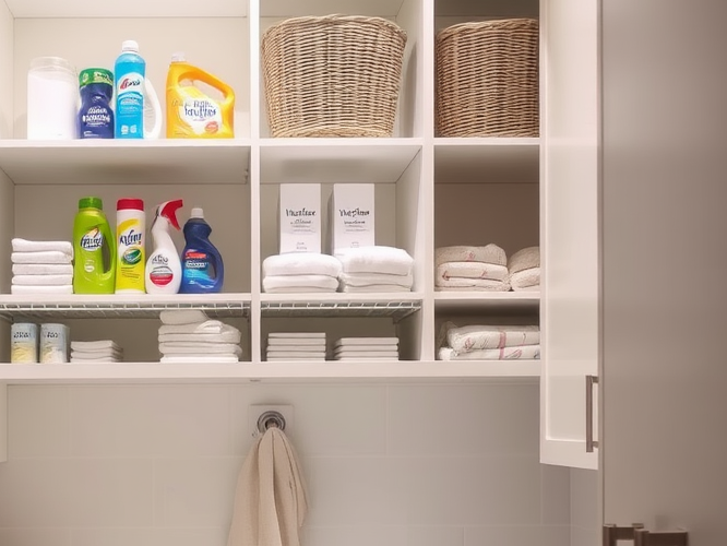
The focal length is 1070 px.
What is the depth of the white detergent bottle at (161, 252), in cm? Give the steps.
Opposite edges: (164, 203), (163, 295)
Real size: about 18.4 cm
Size in pixels = sqrt((164 - 163)^2 + (295 - 203)^2) = 92 px
Depth = focal length * real size / size in pixels = 1070 * 18.4 / 92 = 214.0 cm
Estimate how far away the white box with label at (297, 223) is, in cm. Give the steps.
Opposite edges: (300, 183), (300, 253)
Real size: about 14.1 cm
Size in pixels = 253 - 183 = 70 px
Depth = focal length * real size / size in pixels = 1070 * 14.1 / 70 = 215.5 cm
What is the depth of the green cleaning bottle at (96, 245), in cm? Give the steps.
Opposite edges: (94, 196), (93, 293)
Real size: about 19.8 cm
Size in pixels = sqrt((94 - 93)^2 + (293 - 196)^2) = 97 px
Depth = focal length * real size / size in pixels = 1070 * 19.8 / 97 = 218.4 cm
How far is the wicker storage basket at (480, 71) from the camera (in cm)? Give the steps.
Opposite edges: (489, 20), (489, 136)
Real size: about 22.8 cm
Size in pixels = 136 - 20 = 116 px
Depth = focal length * real size / size in pixels = 1070 * 22.8 / 116 = 210.3 cm
